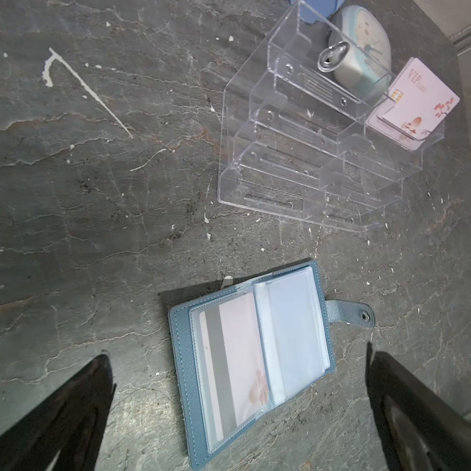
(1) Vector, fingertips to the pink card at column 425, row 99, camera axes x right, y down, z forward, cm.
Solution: (16.8, -15.7, 14.7)
